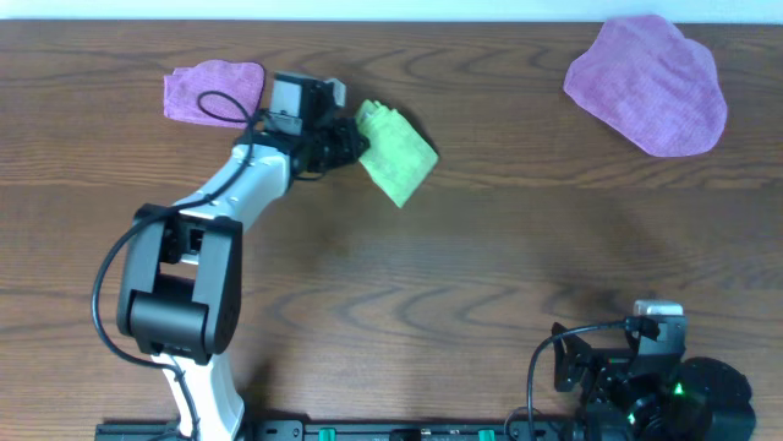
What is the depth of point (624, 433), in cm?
68.5
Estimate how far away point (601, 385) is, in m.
0.59
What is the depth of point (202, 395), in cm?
58.1
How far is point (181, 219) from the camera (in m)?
0.51
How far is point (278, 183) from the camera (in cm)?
65.7
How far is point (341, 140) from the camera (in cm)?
82.2
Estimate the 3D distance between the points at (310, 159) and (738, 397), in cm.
56.4
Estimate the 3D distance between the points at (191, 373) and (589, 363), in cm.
41.0
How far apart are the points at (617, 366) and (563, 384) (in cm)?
6.6
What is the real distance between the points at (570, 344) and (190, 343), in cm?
38.6
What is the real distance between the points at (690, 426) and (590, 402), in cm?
12.7
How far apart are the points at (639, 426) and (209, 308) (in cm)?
42.5
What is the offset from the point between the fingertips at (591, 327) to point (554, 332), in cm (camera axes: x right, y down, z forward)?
-5.0, 0.2, -1.7
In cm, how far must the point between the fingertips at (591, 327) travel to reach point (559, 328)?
5.7
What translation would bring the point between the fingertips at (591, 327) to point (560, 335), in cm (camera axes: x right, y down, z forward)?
-4.9, 0.1, -3.7
